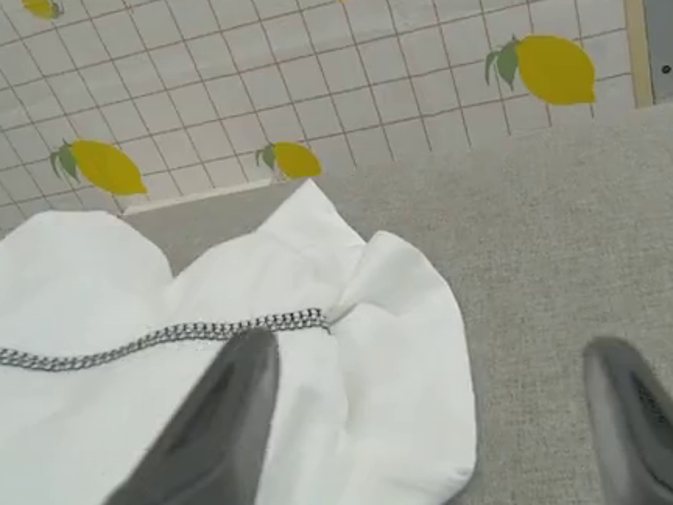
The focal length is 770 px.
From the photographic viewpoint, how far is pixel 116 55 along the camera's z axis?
37.19 inches

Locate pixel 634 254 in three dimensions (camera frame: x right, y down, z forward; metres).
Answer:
(0.103, 0.001, 0.256)

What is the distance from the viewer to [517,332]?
0.240m

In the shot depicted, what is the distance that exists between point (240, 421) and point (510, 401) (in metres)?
0.141

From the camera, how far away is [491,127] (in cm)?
89.9

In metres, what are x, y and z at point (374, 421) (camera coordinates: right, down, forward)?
(0.011, 0.048, 0.217)

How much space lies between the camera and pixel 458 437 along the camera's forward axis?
0.208 metres

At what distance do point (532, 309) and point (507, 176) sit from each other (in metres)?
0.108

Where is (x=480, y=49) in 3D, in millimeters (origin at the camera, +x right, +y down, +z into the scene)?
(161, -225, 849)

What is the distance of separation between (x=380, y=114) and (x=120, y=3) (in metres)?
0.321

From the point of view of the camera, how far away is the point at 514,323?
0.802 feet

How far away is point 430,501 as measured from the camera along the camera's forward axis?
19.4 centimetres

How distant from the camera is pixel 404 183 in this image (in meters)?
0.371

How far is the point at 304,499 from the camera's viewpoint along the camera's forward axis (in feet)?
0.642

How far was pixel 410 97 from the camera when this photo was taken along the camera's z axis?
89.9cm
